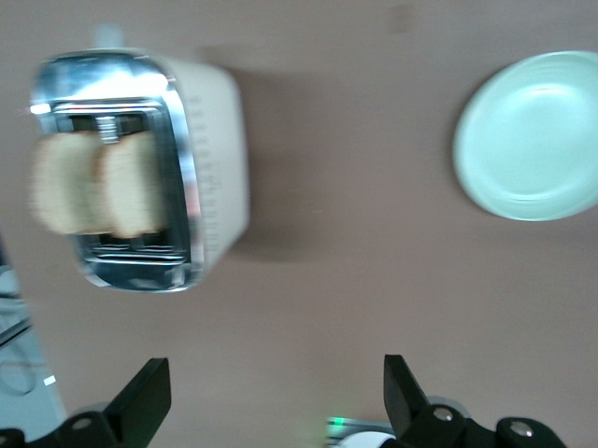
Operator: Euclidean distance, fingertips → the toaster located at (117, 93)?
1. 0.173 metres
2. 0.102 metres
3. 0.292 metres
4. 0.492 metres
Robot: 3.
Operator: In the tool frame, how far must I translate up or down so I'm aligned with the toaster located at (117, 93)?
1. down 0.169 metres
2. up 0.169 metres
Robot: 2.
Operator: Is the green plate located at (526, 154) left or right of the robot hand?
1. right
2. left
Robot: 1.
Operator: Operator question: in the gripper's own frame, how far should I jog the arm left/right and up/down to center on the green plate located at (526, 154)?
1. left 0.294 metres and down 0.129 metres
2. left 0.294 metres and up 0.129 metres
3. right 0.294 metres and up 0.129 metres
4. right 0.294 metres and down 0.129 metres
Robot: 3.
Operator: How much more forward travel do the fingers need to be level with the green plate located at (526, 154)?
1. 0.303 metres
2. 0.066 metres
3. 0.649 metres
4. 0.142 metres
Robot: 1.
